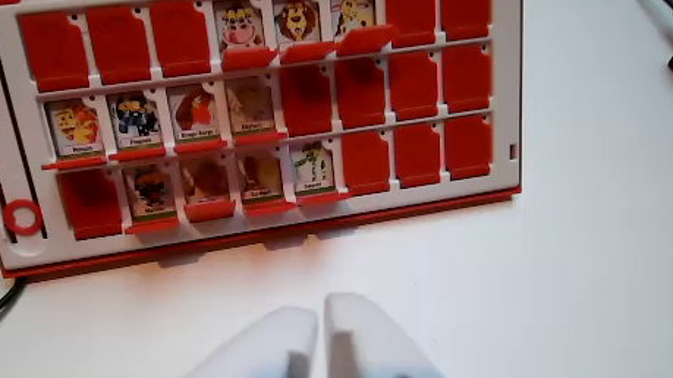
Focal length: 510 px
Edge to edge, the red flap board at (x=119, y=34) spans 0.027 m.
